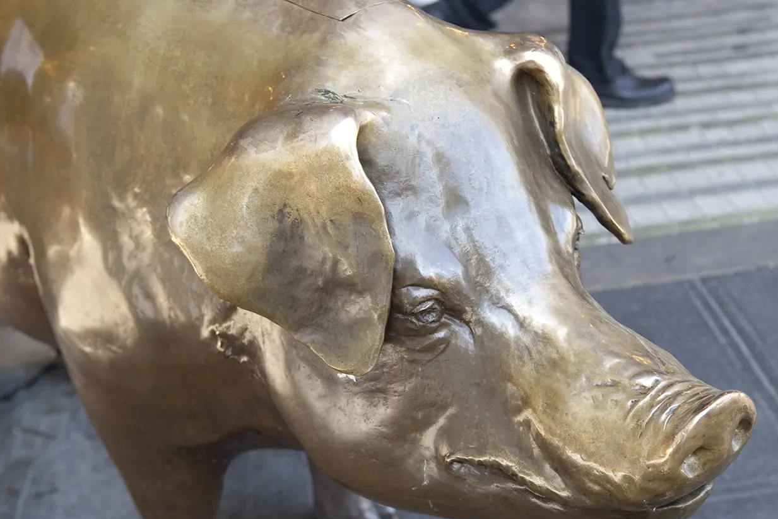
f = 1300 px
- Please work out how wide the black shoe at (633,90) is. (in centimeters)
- 10 centimeters wide.
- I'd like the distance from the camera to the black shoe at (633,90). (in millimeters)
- I'd say 3826 millimeters.
